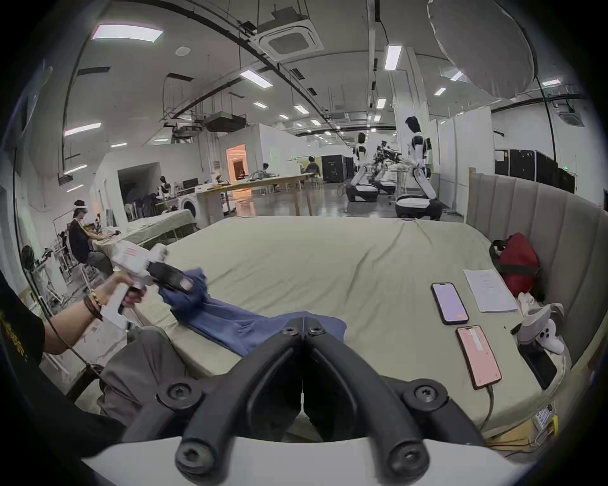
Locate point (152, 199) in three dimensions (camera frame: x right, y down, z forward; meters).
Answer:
(-5.400, -1.545, 4.761)

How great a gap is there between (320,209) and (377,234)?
2804 millimetres

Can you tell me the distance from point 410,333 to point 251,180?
8.583ft

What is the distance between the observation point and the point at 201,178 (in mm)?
6917

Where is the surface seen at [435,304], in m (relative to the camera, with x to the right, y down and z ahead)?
(0.350, 0.164, 0.376)

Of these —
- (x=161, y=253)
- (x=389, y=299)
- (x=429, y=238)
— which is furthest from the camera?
(x=429, y=238)

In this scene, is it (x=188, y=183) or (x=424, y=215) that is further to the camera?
(x=188, y=183)

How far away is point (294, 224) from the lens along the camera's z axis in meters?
1.182

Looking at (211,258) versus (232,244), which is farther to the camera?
(232,244)

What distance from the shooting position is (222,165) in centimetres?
743.8

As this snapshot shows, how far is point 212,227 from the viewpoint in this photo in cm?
139.8

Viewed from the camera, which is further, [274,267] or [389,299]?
[274,267]

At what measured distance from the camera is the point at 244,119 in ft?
20.072

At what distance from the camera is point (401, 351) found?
11.23 inches

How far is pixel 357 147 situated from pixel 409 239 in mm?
3348

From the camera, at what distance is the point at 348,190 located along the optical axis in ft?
12.330

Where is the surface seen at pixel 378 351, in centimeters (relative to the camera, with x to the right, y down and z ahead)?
(15.0, 21.8, 29.9)

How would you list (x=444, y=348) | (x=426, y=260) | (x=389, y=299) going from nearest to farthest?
(x=444, y=348) → (x=389, y=299) → (x=426, y=260)

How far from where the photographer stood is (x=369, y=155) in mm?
3498

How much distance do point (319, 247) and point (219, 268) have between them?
0.437 m

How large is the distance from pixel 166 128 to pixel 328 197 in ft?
23.678

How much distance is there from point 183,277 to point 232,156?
28.267 feet

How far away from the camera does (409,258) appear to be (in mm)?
606
